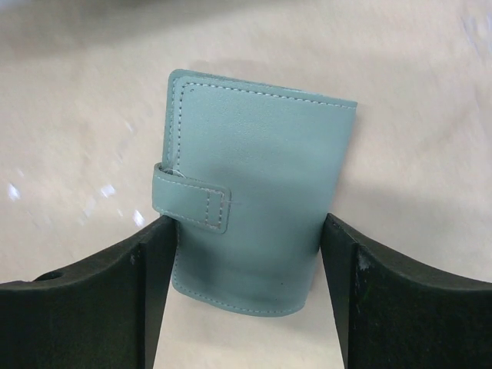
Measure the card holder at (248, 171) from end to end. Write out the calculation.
True span: about 10.2 cm
Opposite edges: (224, 308), (264, 85)
Span in pixels = sqrt((264 - 224)^2 + (308 - 85)^2) = 227 px
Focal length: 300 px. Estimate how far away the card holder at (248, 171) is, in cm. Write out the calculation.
Distance = focal length * true span / span in pixels = 300 * 10.2 / 227 = 13.5 cm
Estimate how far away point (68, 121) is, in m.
0.15
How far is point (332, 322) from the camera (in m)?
0.17
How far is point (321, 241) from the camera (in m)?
0.15
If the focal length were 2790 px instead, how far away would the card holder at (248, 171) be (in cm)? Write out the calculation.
Distance = focal length * true span / span in pixels = 2790 * 10.2 / 227 = 125.4 cm
